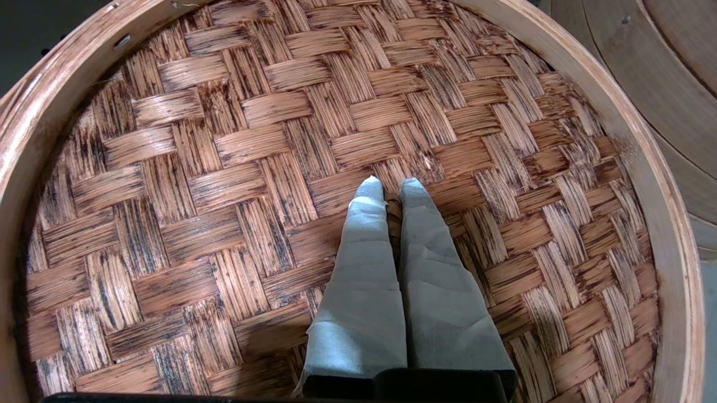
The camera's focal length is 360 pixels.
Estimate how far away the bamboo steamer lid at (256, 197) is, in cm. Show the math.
Real size ≈ 23.4 cm
Edge pixels: (36, 195), (638, 203)
Apparent size = √((638 − 36)² + (203 − 195)²) = 602 px
Distance from the camera = focal length × real size / apparent size = 360 × 23.4 / 602 = 14.0 cm
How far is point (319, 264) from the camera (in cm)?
12.9
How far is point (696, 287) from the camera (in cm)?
14.5
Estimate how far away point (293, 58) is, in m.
0.149
